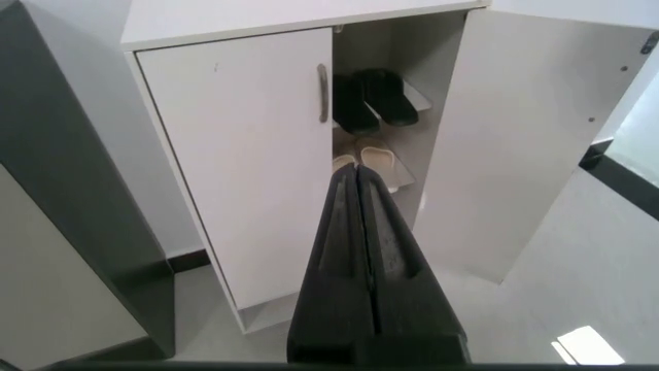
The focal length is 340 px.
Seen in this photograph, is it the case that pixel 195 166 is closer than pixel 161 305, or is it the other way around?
pixel 195 166

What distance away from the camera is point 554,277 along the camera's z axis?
3.314ft

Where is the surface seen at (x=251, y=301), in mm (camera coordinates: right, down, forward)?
(-187, 276, 819)

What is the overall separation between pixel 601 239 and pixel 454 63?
963 mm

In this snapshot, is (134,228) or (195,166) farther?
(134,228)

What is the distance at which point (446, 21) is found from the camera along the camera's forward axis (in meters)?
0.576

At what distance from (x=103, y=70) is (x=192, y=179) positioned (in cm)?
32.7

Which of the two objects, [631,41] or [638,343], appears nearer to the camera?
[631,41]

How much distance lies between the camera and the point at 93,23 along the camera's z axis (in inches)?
23.54

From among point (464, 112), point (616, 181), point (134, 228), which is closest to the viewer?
point (464, 112)

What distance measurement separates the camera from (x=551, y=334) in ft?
2.954

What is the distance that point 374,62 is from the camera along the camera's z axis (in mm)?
804

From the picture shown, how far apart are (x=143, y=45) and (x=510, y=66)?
1.805 ft

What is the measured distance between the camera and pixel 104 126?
28.24 inches

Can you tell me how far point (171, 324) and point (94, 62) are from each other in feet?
2.195

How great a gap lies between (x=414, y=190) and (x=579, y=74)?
15.20 inches

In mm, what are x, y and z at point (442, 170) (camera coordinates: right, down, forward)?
(246, -40, 715)

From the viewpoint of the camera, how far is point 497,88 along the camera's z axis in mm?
578

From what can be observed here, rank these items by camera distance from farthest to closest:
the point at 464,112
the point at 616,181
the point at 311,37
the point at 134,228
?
the point at 616,181, the point at 134,228, the point at 464,112, the point at 311,37

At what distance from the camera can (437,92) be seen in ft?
2.096

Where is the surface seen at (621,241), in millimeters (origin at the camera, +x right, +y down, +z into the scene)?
(990, 177, 1107)

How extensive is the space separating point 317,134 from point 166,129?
233 mm

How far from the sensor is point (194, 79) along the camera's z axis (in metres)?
0.449
